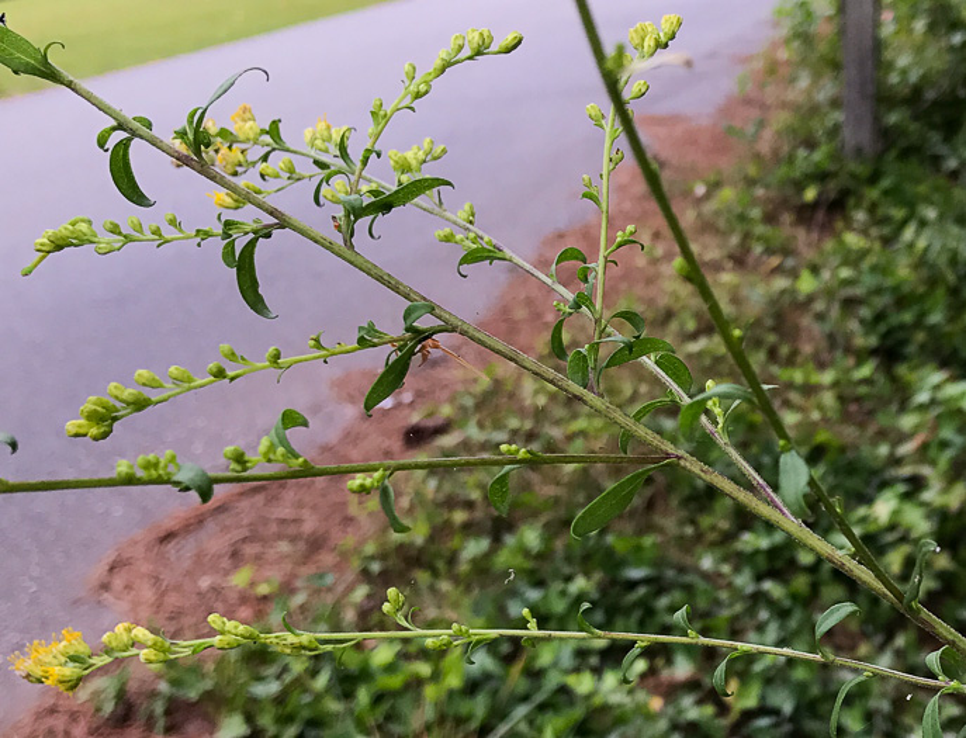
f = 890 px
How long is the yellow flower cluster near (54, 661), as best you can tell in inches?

0.5 inches

